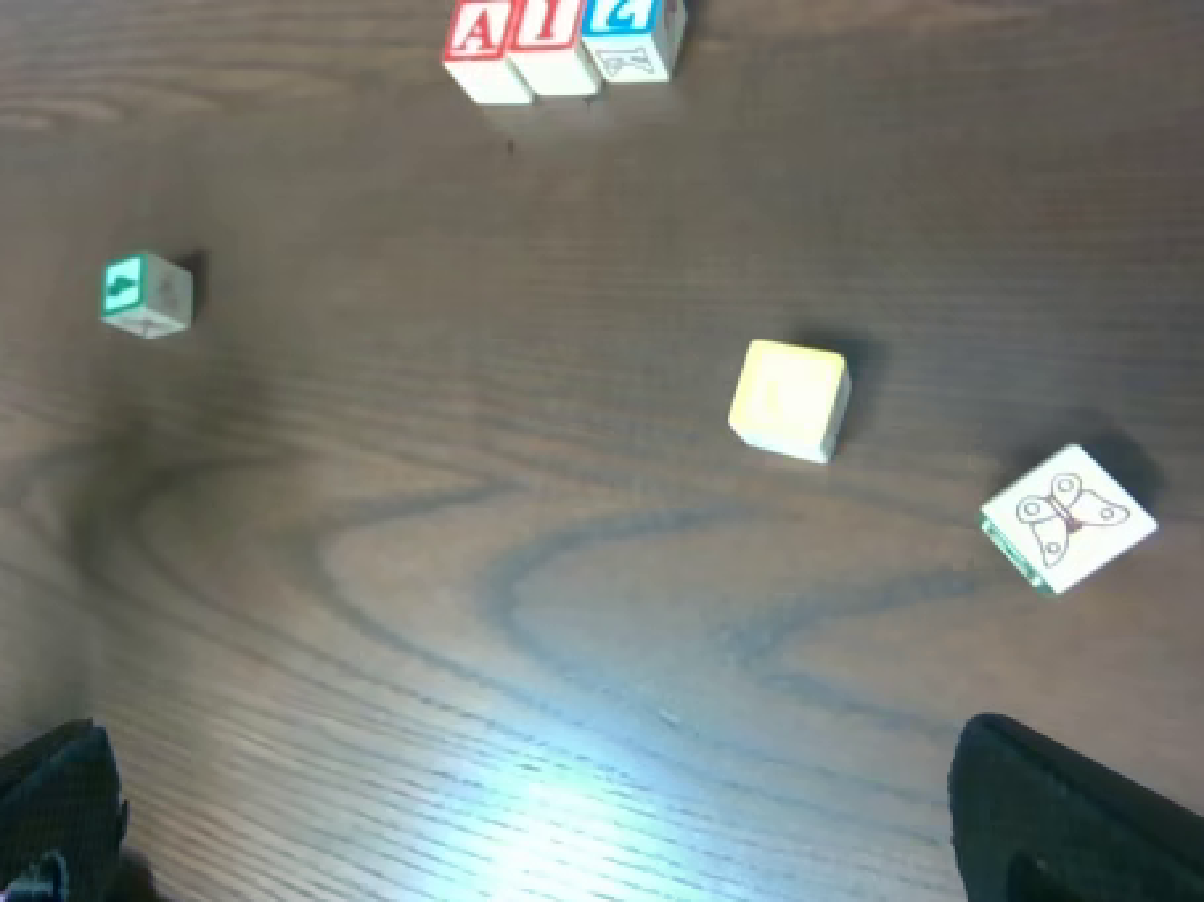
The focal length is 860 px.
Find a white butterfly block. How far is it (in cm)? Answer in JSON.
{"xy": [1067, 519], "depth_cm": 22.8}
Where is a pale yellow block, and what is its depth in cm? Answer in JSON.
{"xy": [797, 384], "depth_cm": 26.2}
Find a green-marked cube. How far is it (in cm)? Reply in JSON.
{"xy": [144, 281], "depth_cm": 39.8}
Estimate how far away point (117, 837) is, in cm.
9.8
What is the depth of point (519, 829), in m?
0.305
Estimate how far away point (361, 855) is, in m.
0.330
